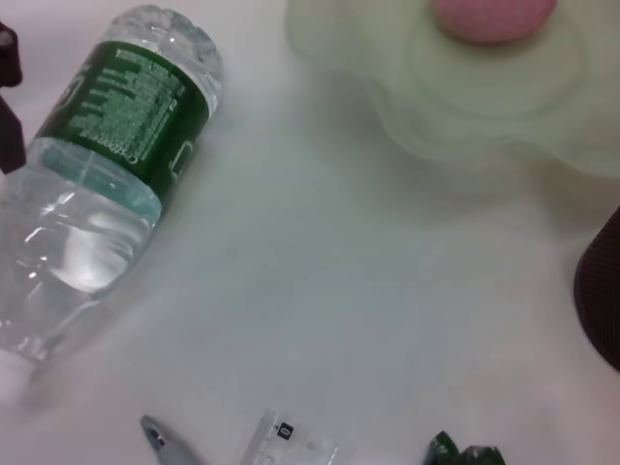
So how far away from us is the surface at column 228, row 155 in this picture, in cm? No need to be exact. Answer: Roughly 29 cm.
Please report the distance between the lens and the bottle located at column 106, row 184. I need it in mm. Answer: Estimated at 235 mm.
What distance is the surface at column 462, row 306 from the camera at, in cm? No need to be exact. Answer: About 25 cm.
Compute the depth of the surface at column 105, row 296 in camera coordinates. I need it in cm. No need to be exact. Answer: The depth is 26 cm.
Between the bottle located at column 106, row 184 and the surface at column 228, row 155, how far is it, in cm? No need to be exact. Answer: Approximately 7 cm.
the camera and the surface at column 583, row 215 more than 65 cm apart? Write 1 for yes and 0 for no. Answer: 0
